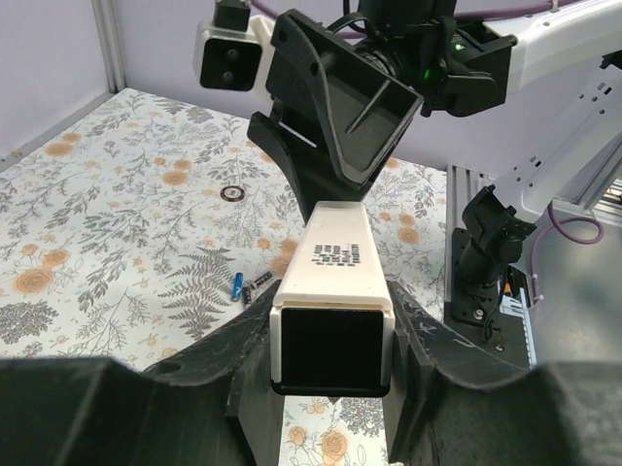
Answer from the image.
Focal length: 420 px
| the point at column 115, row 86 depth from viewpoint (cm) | 93.4 |
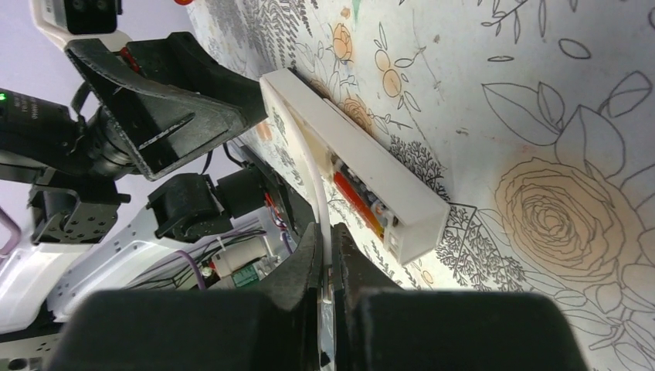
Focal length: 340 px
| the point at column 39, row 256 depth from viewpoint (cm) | 34.8 |
